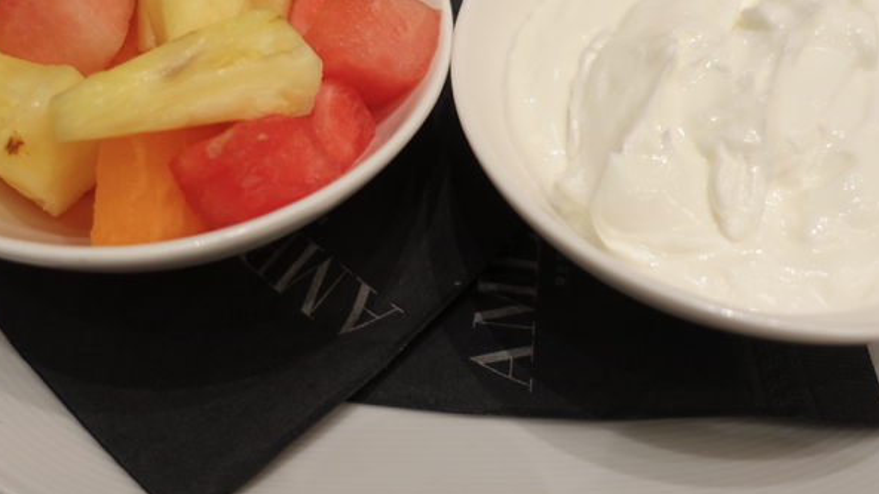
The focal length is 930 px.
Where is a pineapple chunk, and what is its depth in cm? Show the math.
Location: (196, 80)
Edge pixels: (51, 116), (318, 57)
Apparent size = sqrt((318 - 51)**2 + (116 - 57)**2) = 273 px
True size ~ 5.4 cm
Depth = focal length * true size / apparent size = 930 * 5.4 / 273 = 18.4 cm
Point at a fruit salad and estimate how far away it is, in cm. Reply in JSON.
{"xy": [162, 45], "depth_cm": 19.5}
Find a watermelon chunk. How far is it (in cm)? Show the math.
Location: (253, 169)
Edge pixels: (181, 189), (325, 150)
Apparent size = sqrt((325 - 181)**2 + (189 - 150)**2) = 149 px
True size ~ 2.9 cm
Depth = focal length * true size / apparent size = 930 * 2.9 / 149 = 18.1 cm
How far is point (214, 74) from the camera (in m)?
0.18
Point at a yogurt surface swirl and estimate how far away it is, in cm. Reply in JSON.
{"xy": [755, 119], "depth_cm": 19.9}
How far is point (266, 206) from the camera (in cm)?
18.0
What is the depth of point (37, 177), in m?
0.19
